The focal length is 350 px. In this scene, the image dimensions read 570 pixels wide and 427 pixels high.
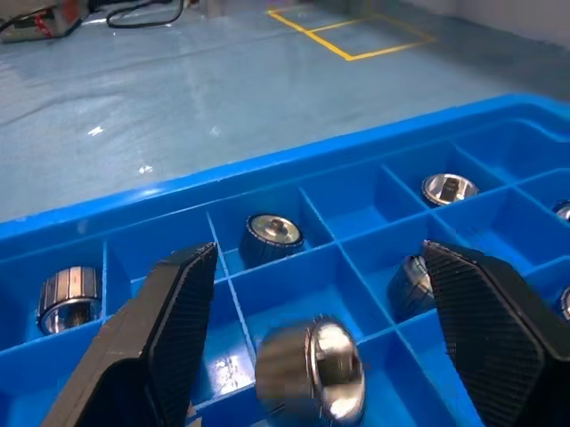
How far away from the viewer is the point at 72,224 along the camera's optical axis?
156mm

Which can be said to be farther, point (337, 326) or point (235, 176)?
point (235, 176)

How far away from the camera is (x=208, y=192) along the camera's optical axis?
0.173m

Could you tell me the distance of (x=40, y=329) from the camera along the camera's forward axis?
0.153 metres

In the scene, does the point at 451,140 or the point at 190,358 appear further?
the point at 451,140

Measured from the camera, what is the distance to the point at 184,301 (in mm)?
75

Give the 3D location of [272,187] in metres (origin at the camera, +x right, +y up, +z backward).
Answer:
(-0.003, 0.013, -0.187)

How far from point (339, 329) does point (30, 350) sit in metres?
0.119

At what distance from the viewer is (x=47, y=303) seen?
0.494 ft

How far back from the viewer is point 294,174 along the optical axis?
18.9 centimetres

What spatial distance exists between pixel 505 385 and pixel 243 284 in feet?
0.358

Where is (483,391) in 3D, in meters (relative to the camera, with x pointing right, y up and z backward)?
(0.043, -0.038, -0.073)

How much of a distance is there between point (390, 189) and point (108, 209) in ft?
0.492

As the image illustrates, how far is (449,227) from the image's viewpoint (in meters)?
0.177

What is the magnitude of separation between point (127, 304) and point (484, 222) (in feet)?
0.657

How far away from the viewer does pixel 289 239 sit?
182 millimetres

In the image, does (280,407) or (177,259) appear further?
(280,407)

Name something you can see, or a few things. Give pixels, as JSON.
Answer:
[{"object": "blurred roller", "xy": [312, 369]}]
